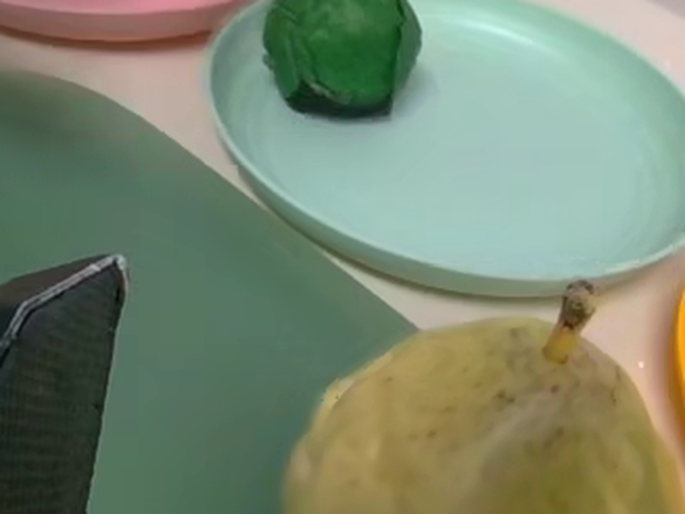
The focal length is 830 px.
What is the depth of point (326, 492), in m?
0.142
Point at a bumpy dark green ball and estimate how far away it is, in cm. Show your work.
Location: (341, 28)
Opposite edges: (264, 43), (420, 43)
Apparent size = 420 − 264 = 156 px
Real size ≈ 5.9 cm
Distance from the camera = focal length × real size ÷ apparent size = 830 × 5.9 ÷ 156 = 31.4 cm
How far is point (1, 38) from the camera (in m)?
0.334
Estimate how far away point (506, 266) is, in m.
0.266
